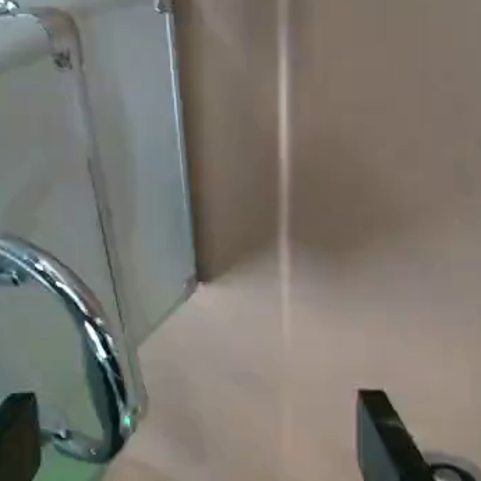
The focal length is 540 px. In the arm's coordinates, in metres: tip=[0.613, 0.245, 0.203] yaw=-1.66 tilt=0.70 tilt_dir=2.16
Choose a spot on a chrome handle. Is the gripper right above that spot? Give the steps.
Chrome handle: at (9, 260)
Spot straight below the gripper: (410, 150)
Gap right in the image ≈ -0.098 m
Gap up in the image ≈ 0.004 m
Image right, in the arm's axes = (cos(yaw), sin(yaw)) = (cos(-1.66), sin(-1.66)) = (-0.089, -0.996)
Image up, in the arm's axes = (-sin(yaw), cos(yaw)) = (0.996, -0.089)
Move = gap right * image right + gap up * image up = -0.098 * (-0.089, -0.996) + 0.004 * (0.996, -0.089) = (0.013, 0.097) m
Goal = tip + move = (0.613, 0.245) + (0.013, 0.097) = (0.626, 0.342) m
Distance to move = sqrt(0.013^2 + 0.097^2) = 0.098 m
Lined up (within 0.02 m)? 0.098 >= 0.02, so no
